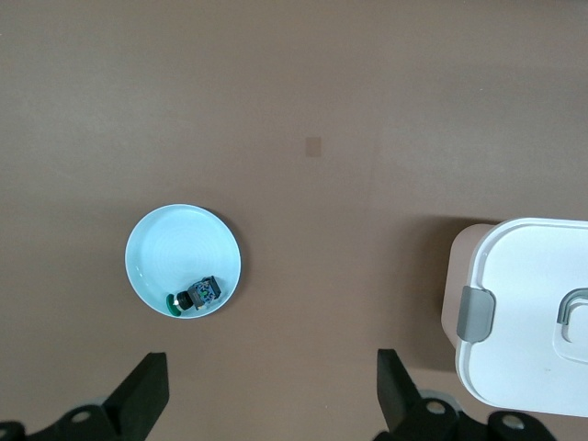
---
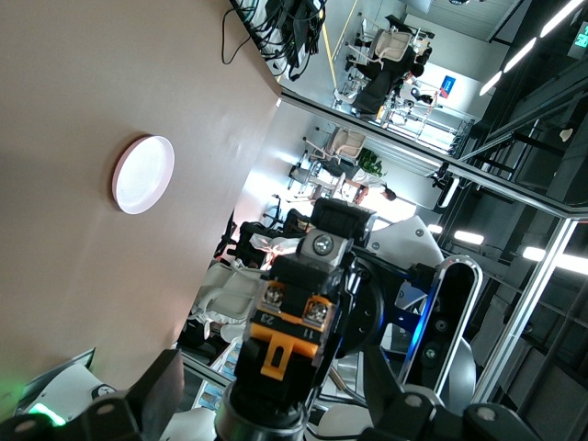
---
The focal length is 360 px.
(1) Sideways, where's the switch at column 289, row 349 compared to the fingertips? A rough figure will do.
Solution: right 8 millimeters
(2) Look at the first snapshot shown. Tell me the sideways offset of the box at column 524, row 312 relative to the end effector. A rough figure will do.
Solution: right 276 millimeters
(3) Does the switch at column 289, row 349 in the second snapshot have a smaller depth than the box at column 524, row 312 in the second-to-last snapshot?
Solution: yes
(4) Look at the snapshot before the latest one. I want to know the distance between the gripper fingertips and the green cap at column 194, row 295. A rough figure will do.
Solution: around 421 millimeters
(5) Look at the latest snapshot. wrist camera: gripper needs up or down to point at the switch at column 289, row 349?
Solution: up
